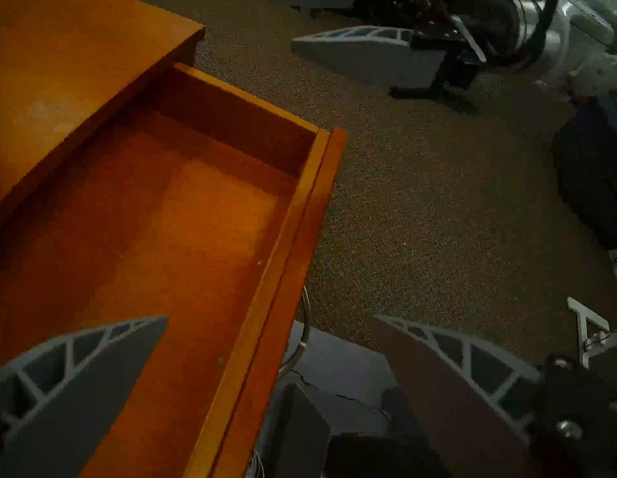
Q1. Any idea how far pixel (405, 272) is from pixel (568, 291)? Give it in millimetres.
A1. 1079mm

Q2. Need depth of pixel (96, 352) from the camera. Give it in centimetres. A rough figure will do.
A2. 7cm

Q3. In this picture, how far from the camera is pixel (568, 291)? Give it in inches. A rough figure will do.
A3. 59in

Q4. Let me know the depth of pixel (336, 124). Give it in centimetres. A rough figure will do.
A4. 141cm

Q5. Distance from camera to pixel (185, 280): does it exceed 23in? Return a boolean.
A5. False

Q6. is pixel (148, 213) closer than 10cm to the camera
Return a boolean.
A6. False

